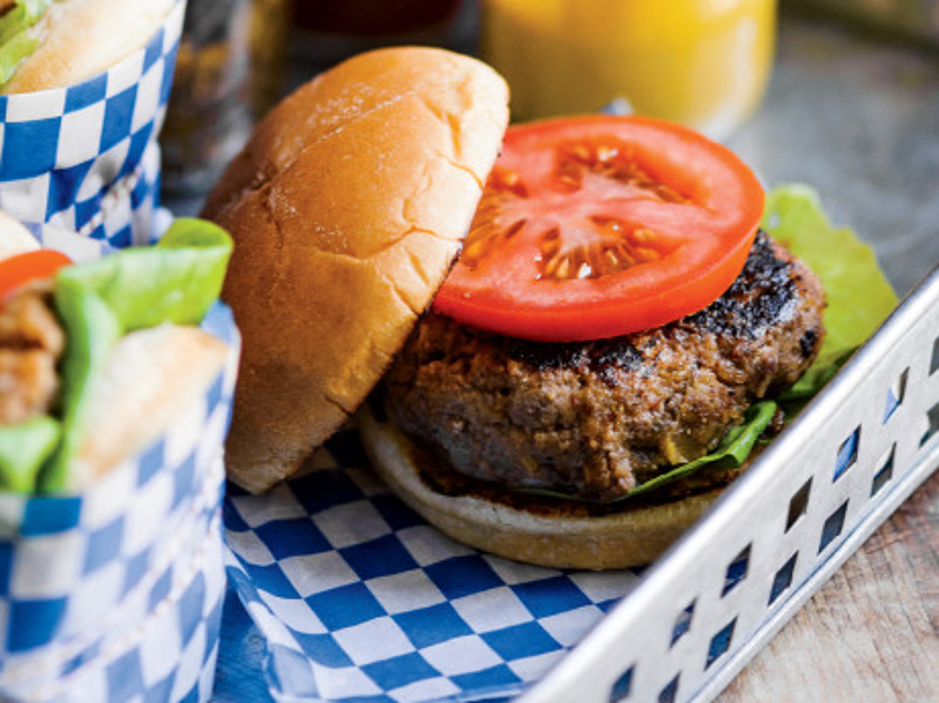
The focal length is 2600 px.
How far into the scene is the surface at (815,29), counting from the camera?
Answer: 72.6 cm
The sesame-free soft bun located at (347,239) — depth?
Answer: 54.0 cm
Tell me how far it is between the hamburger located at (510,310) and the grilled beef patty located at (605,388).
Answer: 2.5 cm
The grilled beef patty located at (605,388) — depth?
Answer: 53.1 cm
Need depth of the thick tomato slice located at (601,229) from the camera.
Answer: 55.0 cm
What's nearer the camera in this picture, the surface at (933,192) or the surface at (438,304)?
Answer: the surface at (438,304)
